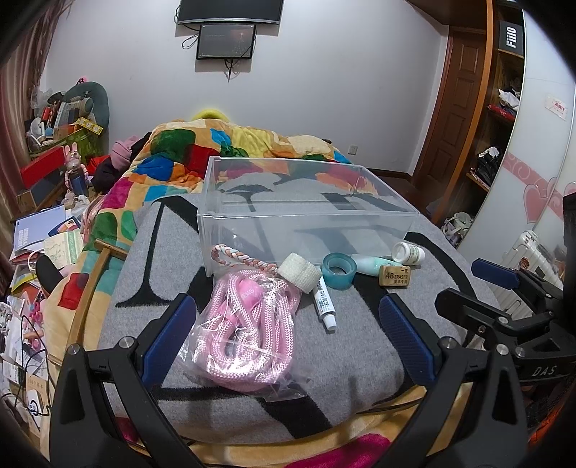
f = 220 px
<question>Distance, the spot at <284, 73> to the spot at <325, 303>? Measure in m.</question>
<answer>1.748 m</answer>
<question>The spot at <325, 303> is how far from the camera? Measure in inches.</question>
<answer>7.6 in</answer>
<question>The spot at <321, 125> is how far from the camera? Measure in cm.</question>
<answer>175.0 cm</answer>
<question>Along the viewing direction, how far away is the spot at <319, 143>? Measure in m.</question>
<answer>0.905 m</answer>
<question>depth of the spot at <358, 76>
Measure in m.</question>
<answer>1.482 m</answer>
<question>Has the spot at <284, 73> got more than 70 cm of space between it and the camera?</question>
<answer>yep</answer>
